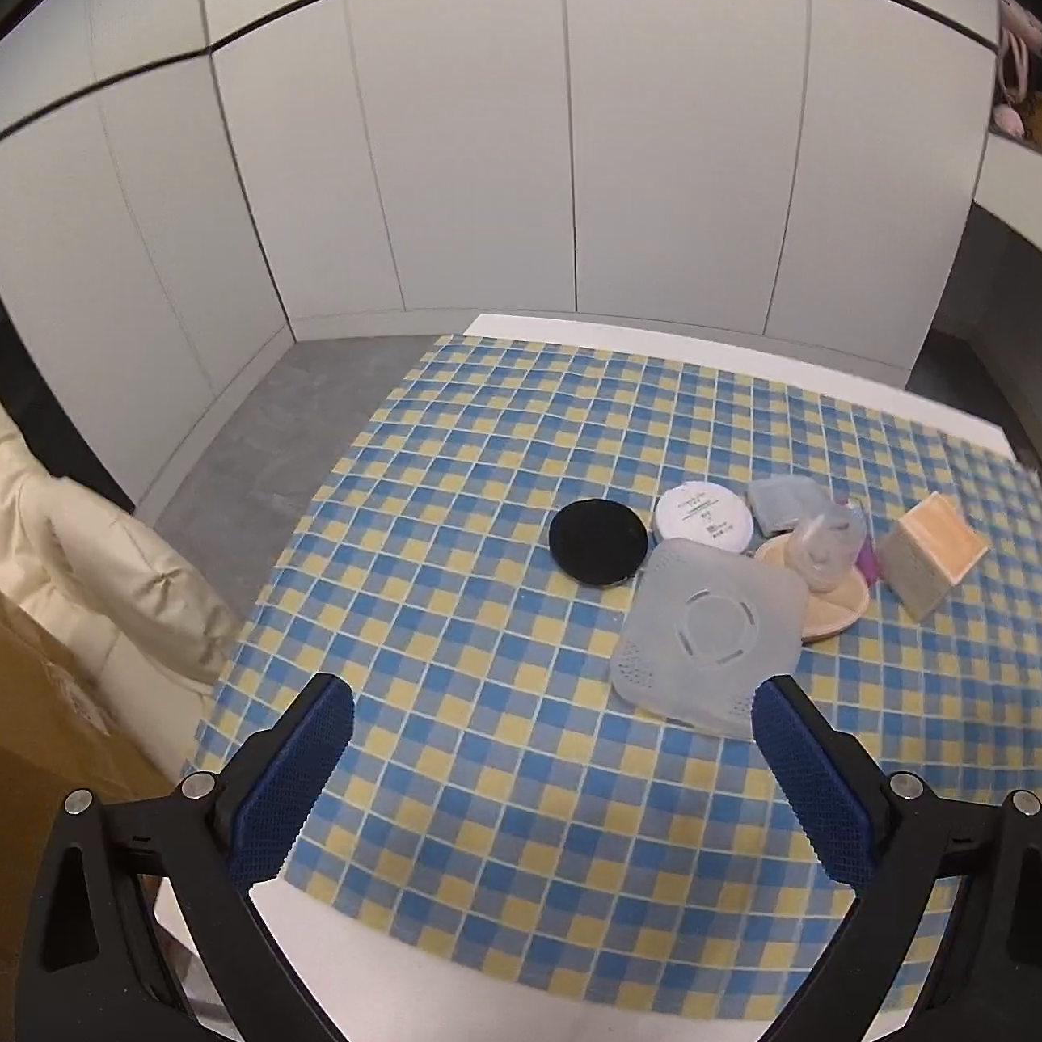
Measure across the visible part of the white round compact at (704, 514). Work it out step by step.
Real size ≈ 5.6 cm
Opposite edges: (655, 506), (753, 522)
Size in the image = sqrt((753 - 655)^2 + (522 - 506)^2) = 99 px
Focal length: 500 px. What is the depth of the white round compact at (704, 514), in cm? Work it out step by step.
Distance = focal length * real size / size in the image = 500 * 5.6 / 99 = 28.3 cm
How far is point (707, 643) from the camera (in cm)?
20.5
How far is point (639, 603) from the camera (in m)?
0.219
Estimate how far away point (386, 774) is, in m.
0.205
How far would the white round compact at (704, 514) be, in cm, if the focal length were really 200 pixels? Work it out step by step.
Distance = focal length * real size / size in the image = 200 * 5.6 / 99 = 11.3 cm
